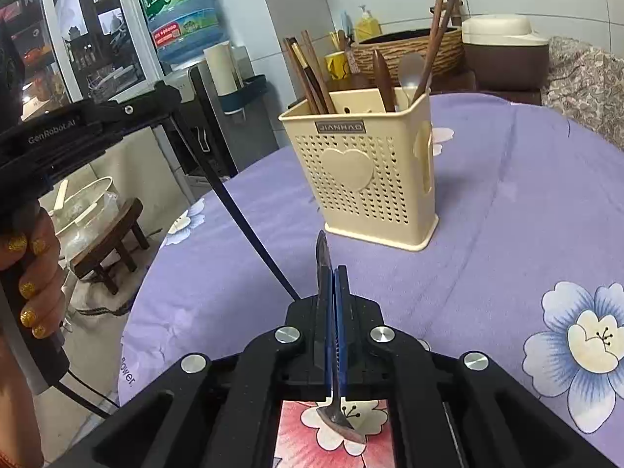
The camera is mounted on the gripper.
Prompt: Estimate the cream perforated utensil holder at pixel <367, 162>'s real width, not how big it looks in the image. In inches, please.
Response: 5.4 inches.

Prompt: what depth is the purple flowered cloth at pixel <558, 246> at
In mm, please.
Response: 246 millimeters.

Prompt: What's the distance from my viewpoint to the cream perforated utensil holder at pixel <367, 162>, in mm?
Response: 271 millimeters.

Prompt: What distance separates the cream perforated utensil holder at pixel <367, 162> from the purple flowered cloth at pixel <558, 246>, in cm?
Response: 22.0 centimeters.

